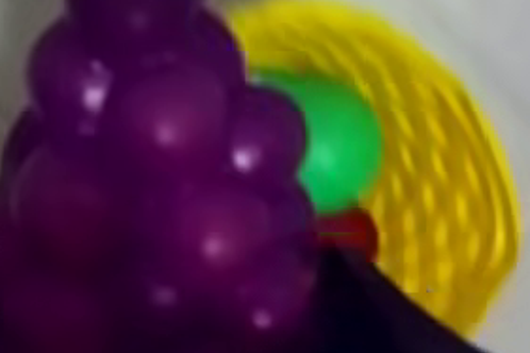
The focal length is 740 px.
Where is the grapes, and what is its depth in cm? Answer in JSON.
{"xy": [153, 202], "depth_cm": 11.0}
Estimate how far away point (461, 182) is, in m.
0.307
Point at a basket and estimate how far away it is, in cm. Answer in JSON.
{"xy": [453, 184], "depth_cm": 31.3}
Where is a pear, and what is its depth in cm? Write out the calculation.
Location: (336, 142)
Endpoints: (305, 75), (360, 199)
Span in pixels = √((360 − 305)² + (199 − 75)²) = 136 px
Real span ≈ 6.0 cm
Distance = focal length × real span / span in pixels = 740 × 6.0 / 136 = 32.6 cm
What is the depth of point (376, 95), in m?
0.318
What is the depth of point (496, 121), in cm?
39.4
